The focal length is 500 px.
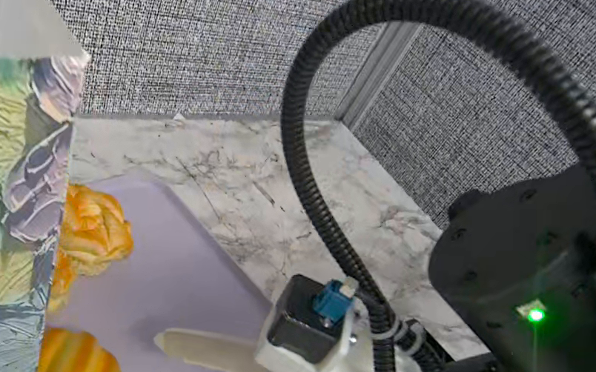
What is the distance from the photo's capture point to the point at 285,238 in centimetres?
62.1

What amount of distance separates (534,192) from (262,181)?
483 mm

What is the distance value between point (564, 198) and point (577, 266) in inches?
1.06

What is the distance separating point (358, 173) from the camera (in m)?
0.836

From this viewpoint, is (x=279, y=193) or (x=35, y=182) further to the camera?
(x=279, y=193)

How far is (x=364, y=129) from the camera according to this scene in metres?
1.006

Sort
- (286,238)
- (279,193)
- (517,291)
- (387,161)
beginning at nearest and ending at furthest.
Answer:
(517,291) < (286,238) < (279,193) < (387,161)

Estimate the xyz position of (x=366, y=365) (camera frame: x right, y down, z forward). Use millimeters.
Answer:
(33, 86, 260)

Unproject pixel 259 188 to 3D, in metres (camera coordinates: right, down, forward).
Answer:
(-0.053, 0.006, 0.674)

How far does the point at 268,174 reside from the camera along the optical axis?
2.327 feet

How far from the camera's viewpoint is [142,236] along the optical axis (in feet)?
1.605

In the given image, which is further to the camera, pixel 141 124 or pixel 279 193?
pixel 279 193

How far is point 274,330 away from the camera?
10.05 inches

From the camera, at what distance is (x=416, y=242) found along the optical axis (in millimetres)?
768

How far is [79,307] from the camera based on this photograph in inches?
15.26

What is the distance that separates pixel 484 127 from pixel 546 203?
27.01 inches

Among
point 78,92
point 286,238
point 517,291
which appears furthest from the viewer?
point 286,238

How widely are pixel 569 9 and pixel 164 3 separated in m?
0.526

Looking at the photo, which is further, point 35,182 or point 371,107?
point 371,107

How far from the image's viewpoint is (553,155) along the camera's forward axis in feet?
2.678

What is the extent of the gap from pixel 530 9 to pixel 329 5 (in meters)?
0.263

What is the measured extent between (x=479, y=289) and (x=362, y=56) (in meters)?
0.778

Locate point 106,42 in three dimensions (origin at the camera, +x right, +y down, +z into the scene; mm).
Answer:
(-235, -164, 608)
